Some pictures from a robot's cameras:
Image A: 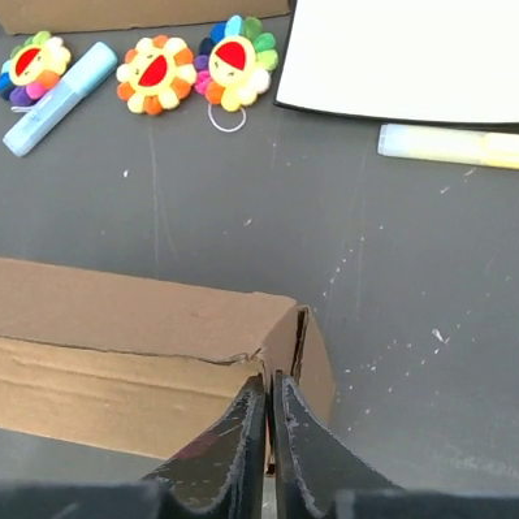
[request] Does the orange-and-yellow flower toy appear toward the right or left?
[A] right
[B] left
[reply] [B] left
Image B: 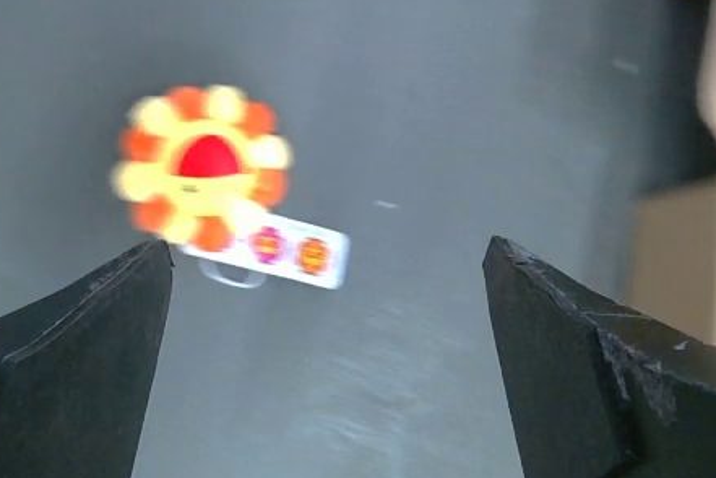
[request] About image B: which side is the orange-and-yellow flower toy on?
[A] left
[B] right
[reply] [A] left
